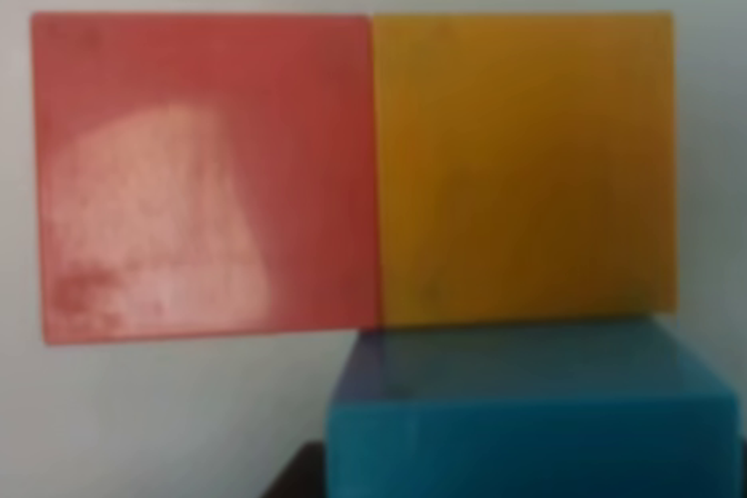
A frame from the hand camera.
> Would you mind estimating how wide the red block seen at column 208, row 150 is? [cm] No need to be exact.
4 cm
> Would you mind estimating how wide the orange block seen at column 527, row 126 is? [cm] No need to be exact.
4 cm
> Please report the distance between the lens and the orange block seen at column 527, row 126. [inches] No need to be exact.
5 in
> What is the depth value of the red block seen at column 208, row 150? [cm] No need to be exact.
12 cm
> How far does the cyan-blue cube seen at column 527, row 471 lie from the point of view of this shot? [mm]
102 mm
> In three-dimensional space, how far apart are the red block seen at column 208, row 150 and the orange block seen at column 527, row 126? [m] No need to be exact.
0.04 m
